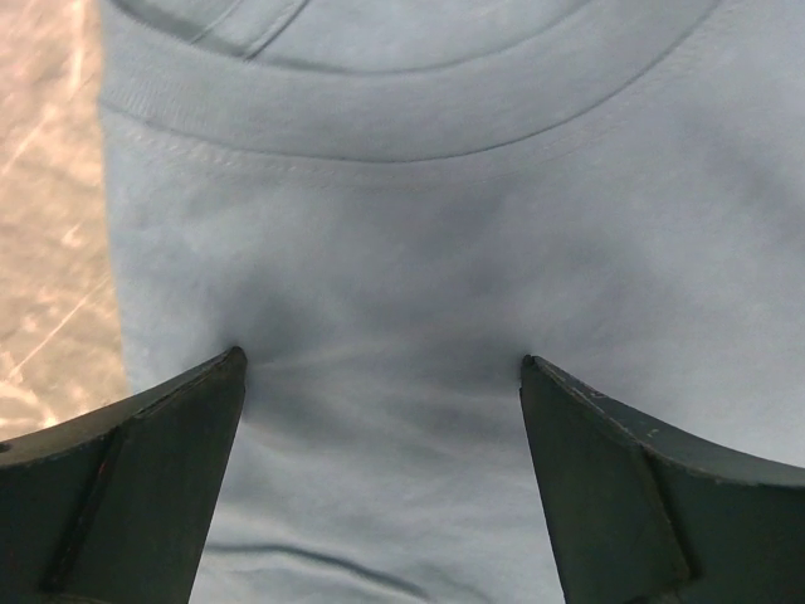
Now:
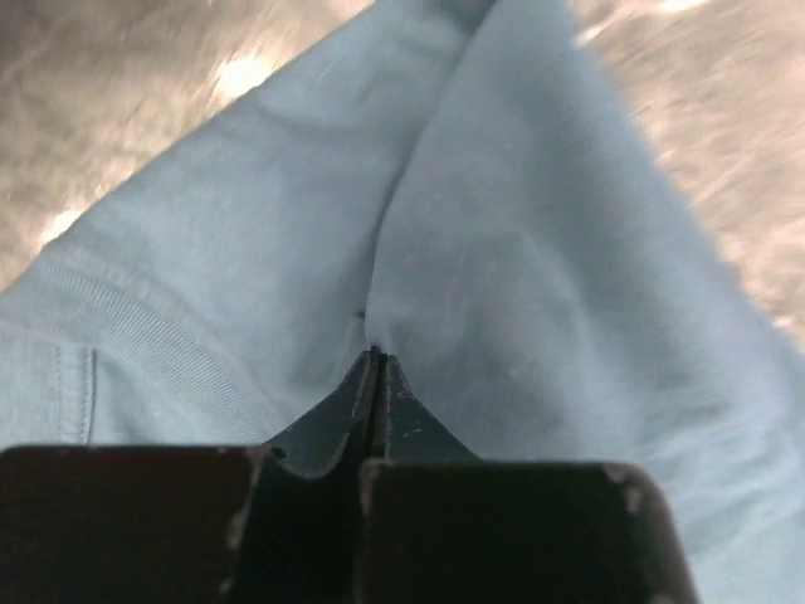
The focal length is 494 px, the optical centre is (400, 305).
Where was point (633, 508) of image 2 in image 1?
on the gripper
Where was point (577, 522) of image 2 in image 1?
on the gripper
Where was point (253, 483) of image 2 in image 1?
on the gripper
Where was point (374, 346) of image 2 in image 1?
moved
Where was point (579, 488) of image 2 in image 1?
on the gripper
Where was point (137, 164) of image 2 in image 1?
out of view
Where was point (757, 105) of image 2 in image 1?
out of view
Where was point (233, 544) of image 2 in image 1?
on the gripper
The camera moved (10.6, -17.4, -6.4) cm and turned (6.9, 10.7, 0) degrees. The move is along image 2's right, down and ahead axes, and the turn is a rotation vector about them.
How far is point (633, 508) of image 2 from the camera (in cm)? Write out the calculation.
In image 1: it moves with the camera, so can't triangulate
Depth ≈ 3.2 cm
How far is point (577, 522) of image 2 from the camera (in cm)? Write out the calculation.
In image 1: it moves with the camera, so can't triangulate
Depth ≈ 3.1 cm
